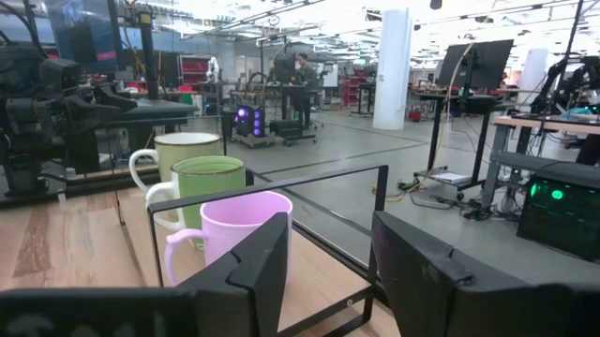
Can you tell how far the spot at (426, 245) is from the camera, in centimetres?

7.6 cm, roughly.

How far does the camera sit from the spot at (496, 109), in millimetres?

Depth: 2729 mm.

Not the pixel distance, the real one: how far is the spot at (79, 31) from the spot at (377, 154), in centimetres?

My estimate is 381.1 cm.

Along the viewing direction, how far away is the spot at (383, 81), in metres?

Around 5.110 m.

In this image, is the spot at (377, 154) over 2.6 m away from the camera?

Yes

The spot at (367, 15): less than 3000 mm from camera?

No

